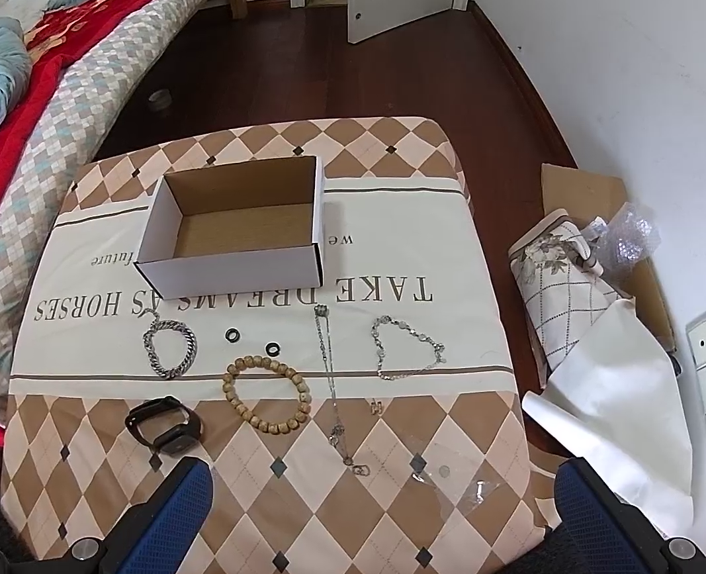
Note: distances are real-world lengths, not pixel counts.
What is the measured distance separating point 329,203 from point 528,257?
1.488ft

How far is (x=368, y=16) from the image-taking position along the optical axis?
4.876ft

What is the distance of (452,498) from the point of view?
306 millimetres

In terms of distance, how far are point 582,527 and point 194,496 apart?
102 millimetres

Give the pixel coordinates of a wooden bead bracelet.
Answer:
(268, 397)

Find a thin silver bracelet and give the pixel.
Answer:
(407,347)

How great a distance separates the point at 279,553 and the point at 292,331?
8.09 inches

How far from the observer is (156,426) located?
13.35 inches

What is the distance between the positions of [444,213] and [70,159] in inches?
25.58

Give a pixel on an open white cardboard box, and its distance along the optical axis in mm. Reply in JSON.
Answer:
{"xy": [241, 238], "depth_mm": 445}

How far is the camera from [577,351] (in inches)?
24.65

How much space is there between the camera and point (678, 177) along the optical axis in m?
0.623

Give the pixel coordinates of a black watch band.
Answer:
(165, 424)

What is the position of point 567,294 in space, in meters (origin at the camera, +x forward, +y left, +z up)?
(0.679, -0.393, -0.005)

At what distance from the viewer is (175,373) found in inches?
14.38

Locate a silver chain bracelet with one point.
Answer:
[170,344]

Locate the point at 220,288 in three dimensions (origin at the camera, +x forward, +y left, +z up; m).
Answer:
(0.401, 0.135, 0.001)

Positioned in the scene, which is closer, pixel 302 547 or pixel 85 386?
pixel 302 547

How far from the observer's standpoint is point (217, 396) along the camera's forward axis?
355mm

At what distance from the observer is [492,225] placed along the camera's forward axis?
1.034m

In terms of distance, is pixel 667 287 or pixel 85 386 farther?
pixel 667 287

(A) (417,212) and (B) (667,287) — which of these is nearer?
(A) (417,212)

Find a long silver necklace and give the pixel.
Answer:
(332, 390)
